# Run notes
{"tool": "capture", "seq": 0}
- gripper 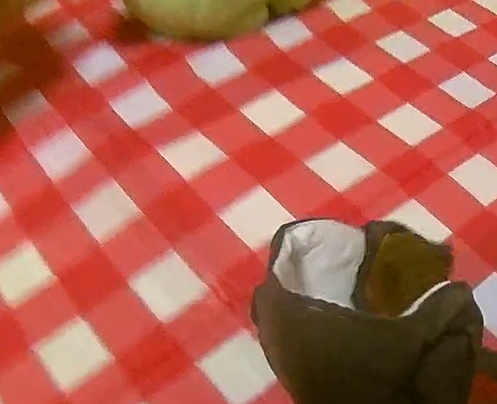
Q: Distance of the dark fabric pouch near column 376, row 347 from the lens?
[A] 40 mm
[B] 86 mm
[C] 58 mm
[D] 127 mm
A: [D] 127 mm
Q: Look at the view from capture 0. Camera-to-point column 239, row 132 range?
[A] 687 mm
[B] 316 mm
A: [B] 316 mm
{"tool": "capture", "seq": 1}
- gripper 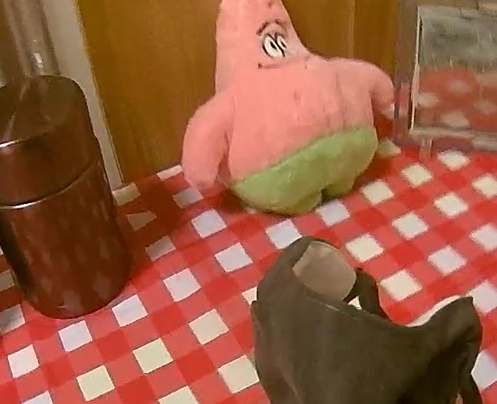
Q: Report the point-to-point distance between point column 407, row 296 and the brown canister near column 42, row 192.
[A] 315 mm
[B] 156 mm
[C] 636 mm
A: [A] 315 mm
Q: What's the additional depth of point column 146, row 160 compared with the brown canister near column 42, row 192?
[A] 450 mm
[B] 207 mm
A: [B] 207 mm
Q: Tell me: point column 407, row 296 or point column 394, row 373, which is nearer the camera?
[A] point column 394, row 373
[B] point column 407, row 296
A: [A] point column 394, row 373
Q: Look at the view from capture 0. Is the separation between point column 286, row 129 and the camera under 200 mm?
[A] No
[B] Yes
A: [A] No
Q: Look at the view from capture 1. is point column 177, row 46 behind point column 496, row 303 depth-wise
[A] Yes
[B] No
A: [A] Yes
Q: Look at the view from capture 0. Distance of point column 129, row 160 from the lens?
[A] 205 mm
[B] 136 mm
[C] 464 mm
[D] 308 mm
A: [D] 308 mm
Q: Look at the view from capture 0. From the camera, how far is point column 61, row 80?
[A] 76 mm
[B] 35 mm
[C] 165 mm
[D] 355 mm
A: [D] 355 mm
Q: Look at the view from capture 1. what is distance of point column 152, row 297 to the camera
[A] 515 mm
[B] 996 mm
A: [A] 515 mm
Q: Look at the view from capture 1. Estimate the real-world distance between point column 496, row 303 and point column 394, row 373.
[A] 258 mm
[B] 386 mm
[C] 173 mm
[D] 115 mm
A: [B] 386 mm
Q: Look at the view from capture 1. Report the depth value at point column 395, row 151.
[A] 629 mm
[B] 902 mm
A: [A] 629 mm
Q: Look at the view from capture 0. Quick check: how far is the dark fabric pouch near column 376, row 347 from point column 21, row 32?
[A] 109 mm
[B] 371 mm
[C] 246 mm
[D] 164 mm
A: [B] 371 mm
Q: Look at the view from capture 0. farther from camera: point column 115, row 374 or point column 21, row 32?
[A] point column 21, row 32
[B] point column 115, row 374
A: [A] point column 21, row 32
